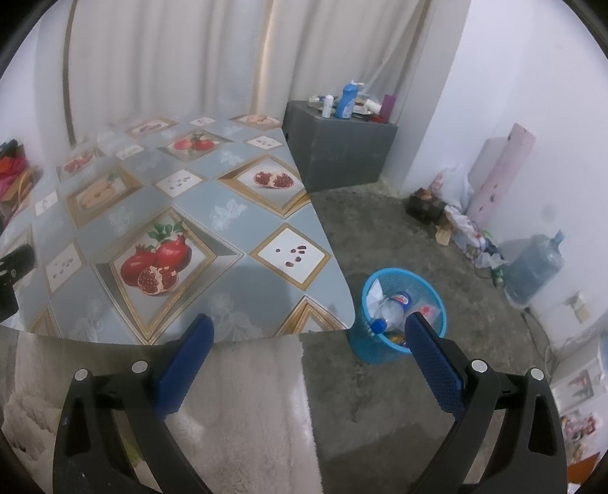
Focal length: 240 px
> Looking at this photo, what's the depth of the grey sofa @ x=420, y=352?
not in view
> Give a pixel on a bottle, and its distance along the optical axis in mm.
x=392, y=306, 526 mm
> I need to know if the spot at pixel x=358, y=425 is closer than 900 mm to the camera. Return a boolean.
true
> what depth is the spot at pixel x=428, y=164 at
1207 mm
